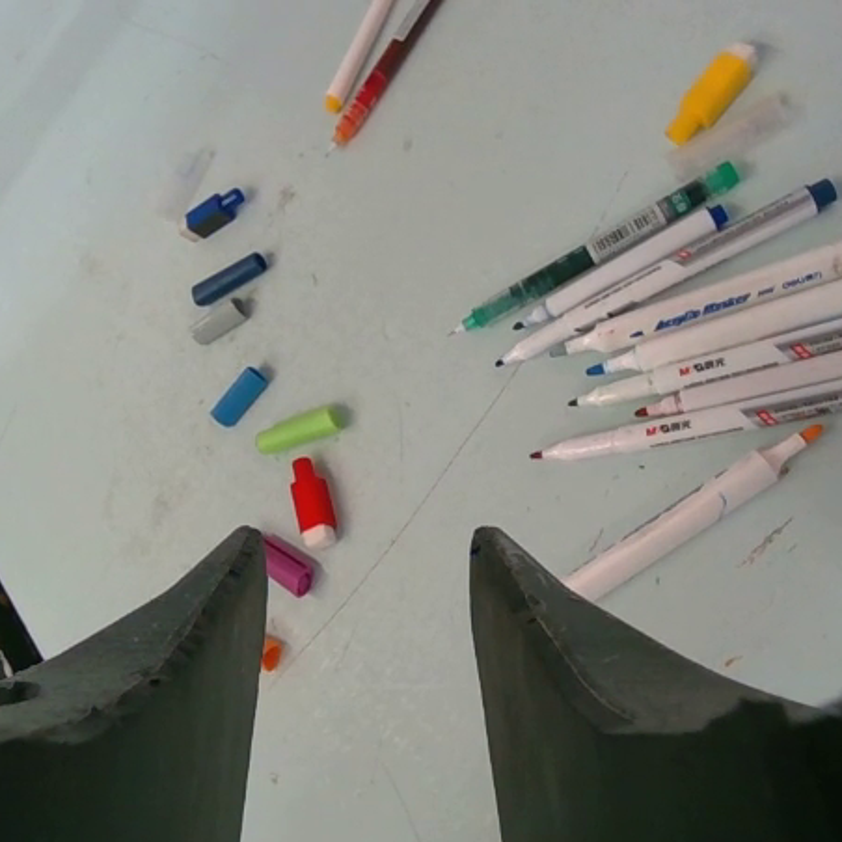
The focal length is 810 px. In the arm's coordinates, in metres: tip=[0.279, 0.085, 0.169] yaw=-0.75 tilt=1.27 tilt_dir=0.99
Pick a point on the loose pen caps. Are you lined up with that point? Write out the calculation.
Loose pen caps: pixel (298, 431)
Where the gripper would land if lowered straight down: (598, 631)
Error right in the image ≈ -0.121 m
Error up in the image ≈ 0.095 m
Image right, in the arm's axes = (cos(yaw), sin(yaw)) = (cos(-0.75), sin(-0.75)) = (0.732, -0.682)
Image up, in the arm's axes = (-sin(yaw), cos(yaw)) = (0.682, 0.732)
Move = error right · image right + error up · image up = -0.121 · (0.732, -0.682) + 0.095 · (0.682, 0.732) = (-0.024, 0.152) m
New position = tip + move = (0.279, 0.085) + (-0.024, 0.152) = (0.255, 0.237) m
Length of the move = √((-0.024)² + 0.152²) = 0.154 m
Lined up (within 0.02 m)? 0.154 ≥ 0.02, so no
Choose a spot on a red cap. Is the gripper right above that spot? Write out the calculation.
Red cap: pixel (312, 500)
Where the gripper would land if lowered straight down: (598, 631)
Error right in the image ≈ -0.113 m
Error up in the image ≈ 0.061 m
Image right, in the arm's axes = (cos(yaw), sin(yaw)) = (cos(-0.75), sin(-0.75)) = (0.732, -0.682)
Image up, in the arm's axes = (-sin(yaw), cos(yaw)) = (0.682, 0.732)
Move = error right · image right + error up · image up = -0.113 · (0.732, -0.682) + 0.061 · (0.682, 0.732) = (-0.041, 0.122) m
New position = tip + move = (0.279, 0.085) + (-0.041, 0.122) = (0.238, 0.207) m
Length of the move = √((-0.041)² + 0.122²) = 0.129 m
Lined up (within 0.02 m)? 0.129 ≥ 0.02, so no
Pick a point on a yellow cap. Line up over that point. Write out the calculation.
Yellow cap: pixel (712, 94)
Where the gripper would land if lowered straight down: (598, 631)
Error right in the image ≈ 0.068 m
Error up in the image ≈ 0.192 m
Image right, in the arm's axes = (cos(yaw), sin(yaw)) = (cos(-0.75), sin(-0.75)) = (0.732, -0.682)
Image up, in the arm's axes = (-sin(yaw), cos(yaw)) = (0.682, 0.732)
Move = error right · image right + error up · image up = 0.068 · (0.732, -0.682) + 0.192 · (0.682, 0.732) = (0.181, 0.094) m
New position = tip + move = (0.279, 0.085) + (0.181, 0.094) = (0.460, 0.179) m
Length of the move = √(0.181² + 0.094²) = 0.204 m
Lined up to begin with (within 0.02 m)? 0.204 ≥ 0.02, so no
